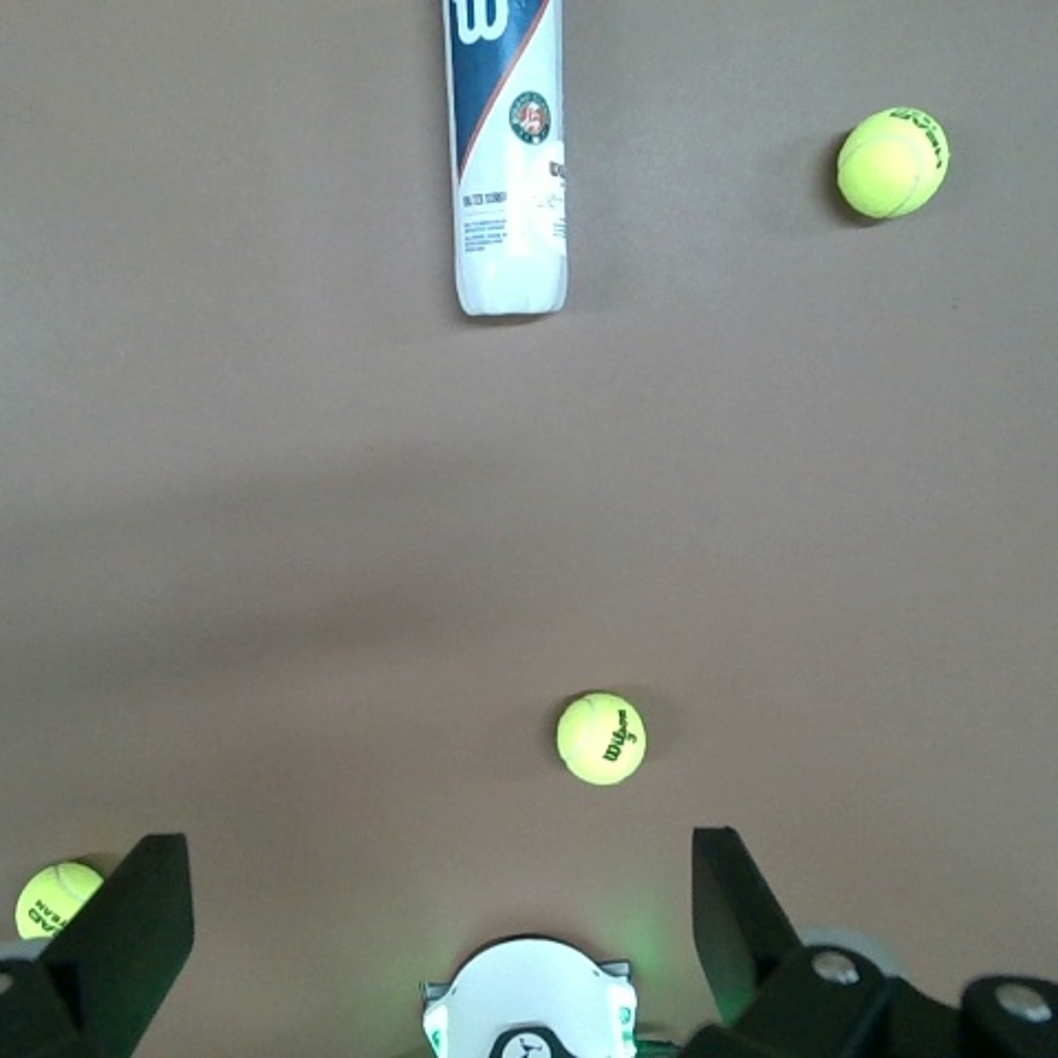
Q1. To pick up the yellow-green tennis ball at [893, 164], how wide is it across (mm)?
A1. The yellow-green tennis ball at [893, 164] is approximately 66 mm in width.

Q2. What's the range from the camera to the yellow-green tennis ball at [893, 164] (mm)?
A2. Measured from the camera, the yellow-green tennis ball at [893, 164] is 535 mm away.

